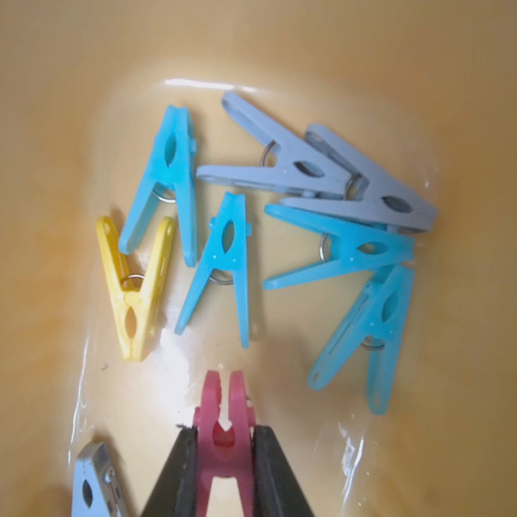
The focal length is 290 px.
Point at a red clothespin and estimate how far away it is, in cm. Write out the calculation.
Location: (224, 447)
Edges: (197, 443), (251, 443)
Size in pixels = 251 − 197 = 54 px
Actual size ≈ 1.6 cm
Depth = focal length × actual size / size in pixels = 290 × 1.6 / 54 = 8.6 cm
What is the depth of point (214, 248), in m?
0.109
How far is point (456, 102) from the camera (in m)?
0.091
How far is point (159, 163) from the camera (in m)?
0.108
